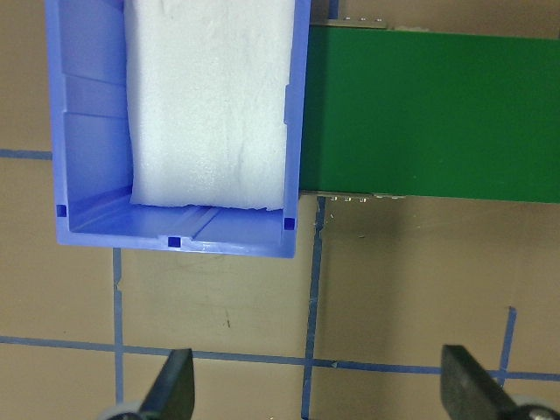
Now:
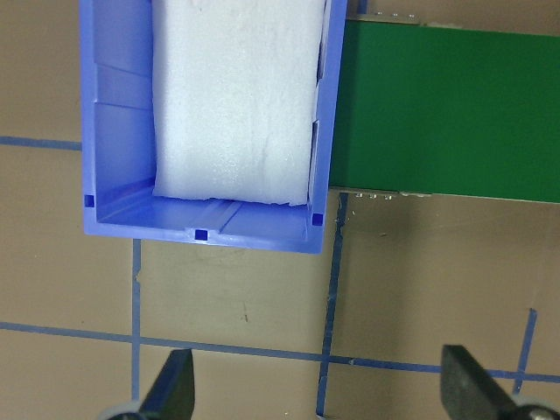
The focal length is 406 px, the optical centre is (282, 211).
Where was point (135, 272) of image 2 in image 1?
[115, 281]
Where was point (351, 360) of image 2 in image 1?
[334, 362]
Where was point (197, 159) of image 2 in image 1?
[173, 166]
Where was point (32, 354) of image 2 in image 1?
[15, 366]
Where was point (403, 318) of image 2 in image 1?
[385, 319]
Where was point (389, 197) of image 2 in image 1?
[364, 199]
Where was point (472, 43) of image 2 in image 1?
[440, 46]
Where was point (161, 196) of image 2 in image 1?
[139, 204]
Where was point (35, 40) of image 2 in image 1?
[9, 52]
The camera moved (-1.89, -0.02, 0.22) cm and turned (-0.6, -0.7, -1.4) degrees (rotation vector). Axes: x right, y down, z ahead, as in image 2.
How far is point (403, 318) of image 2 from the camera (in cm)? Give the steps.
In image 1: (385, 319)
Lens distortion: small
Corrected for the turn = (385, 319) rotated by (0.6, 0.7, 1.4) degrees = (387, 317)
Shift in x = 387 - 403 = -16 px
Pixels from centre = 387 - 282 = 105 px
Depth = (focal length × move right - pixels from centre × move ahead) / shift = (406 × (-1.89) - 105 × 0.22) / (-16) = (-767.34 - 23.1) / (-16) = -790.44 / (-16) = 49.4 cm
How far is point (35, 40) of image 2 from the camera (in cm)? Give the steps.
In image 1: (9, 52)
Lens distortion: small
Corrected for the turn = (9, 52) rotated by (0.6, 0.7, 1.4) degrees = (19, 42)
Shift in x = 19 - 35 = -16 px
Pixels from centre = 19 - 282 = -263 px
Depth = (focal length × move right - pixels from centre × move ahead) / shift = (406 × (-1.89) - (-263) × 0.22) / (-16) = (-767.34 - (-57.86)) / (-16) = -709.48 / (-16) = 44.3 cm
